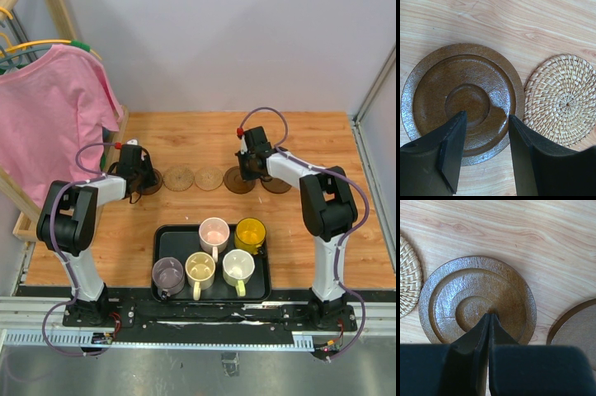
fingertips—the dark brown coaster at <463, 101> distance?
2.5 centimetres

